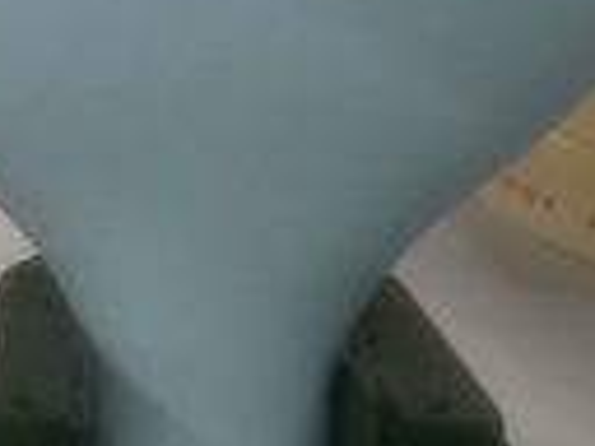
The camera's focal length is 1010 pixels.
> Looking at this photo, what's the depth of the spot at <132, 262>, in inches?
3.1 in
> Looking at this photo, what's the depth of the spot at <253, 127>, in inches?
3.0 in
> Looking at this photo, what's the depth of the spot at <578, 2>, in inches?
3.1 in
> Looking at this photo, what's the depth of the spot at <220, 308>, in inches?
3.1 in
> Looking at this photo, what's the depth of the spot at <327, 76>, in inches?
2.9 in
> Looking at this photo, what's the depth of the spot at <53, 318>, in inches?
3.4 in
